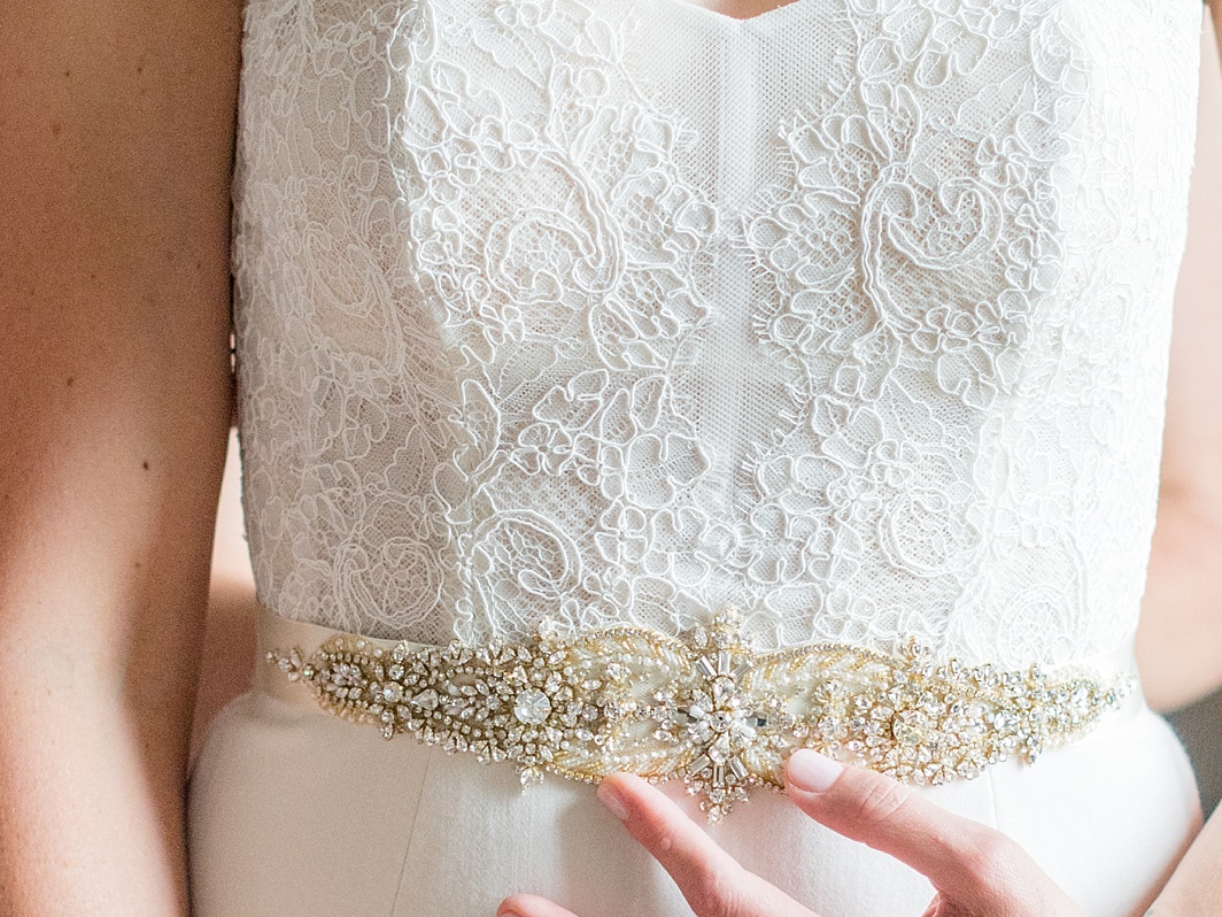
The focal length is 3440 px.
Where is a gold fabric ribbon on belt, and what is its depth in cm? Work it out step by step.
Pixel: (701, 706)
Edge pixels: (270, 662), (1131, 696)
Size in the image = sqrt((1131 - 270)^2 + (696 - 662)^2) = 862 px
Physical size ≈ 23.9 cm
Distance from the camera = focal length * physical size / size in the image = 3440 * 23.9 / 862 = 95.4 cm
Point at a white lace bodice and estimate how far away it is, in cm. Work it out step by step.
Pixel: (710, 275)
Edge pixels: (244, 284), (1175, 267)
Size in the image = sqrt((1175 - 244)^2 + (284 - 267)^2) = 931 px
Physical size ≈ 25.6 cm
Distance from the camera = focal length * physical size / size in the image = 3440 * 25.6 / 931 = 94.6 cm
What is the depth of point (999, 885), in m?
0.92
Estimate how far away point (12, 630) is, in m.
0.95
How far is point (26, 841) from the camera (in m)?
0.94
